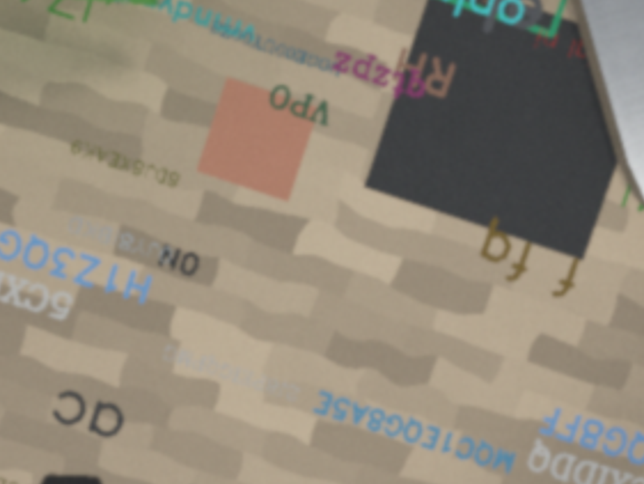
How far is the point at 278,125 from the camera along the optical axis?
1.010 feet

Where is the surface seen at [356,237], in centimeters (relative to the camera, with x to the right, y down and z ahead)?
(1.1, -0.2, 31.2)

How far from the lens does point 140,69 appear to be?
306 mm

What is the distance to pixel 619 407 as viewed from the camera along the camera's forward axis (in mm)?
319

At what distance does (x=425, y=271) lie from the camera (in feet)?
1.029

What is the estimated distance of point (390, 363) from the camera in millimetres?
317

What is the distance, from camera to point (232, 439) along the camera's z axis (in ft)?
1.051

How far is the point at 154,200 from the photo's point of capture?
0.311 metres

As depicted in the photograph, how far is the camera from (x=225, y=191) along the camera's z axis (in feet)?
1.019

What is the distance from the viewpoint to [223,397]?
319 millimetres
